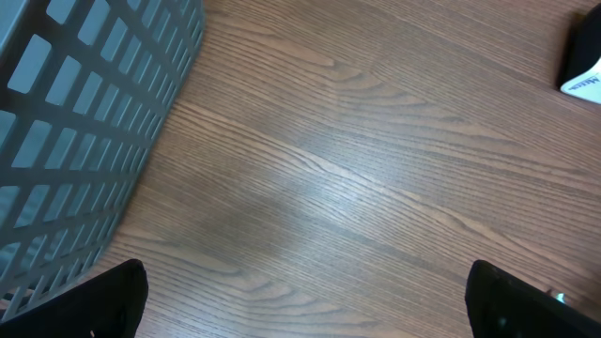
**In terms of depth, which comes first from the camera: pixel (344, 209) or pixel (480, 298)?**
Pixel (480, 298)

